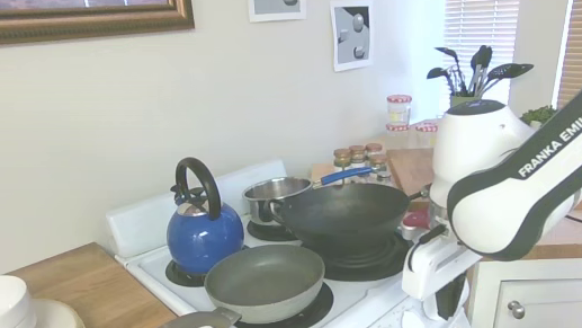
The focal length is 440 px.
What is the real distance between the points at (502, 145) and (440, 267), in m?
0.184
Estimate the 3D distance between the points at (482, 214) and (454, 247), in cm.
17.3
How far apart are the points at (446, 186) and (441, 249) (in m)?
0.085
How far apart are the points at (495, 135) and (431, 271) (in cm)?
19.3
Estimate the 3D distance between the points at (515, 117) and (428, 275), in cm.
22.4
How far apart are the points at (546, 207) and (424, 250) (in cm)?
19.7
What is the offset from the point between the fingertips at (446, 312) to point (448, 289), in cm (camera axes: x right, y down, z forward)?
-1.5, -4.9, -5.2
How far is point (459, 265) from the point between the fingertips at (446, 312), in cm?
11.6
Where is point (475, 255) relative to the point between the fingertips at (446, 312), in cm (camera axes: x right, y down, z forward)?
2.3, -10.0, -5.7
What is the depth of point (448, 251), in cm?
60.1
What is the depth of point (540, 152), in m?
0.395
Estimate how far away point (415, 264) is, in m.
0.588
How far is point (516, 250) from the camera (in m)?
0.442
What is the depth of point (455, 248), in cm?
61.0
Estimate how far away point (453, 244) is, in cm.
60.1
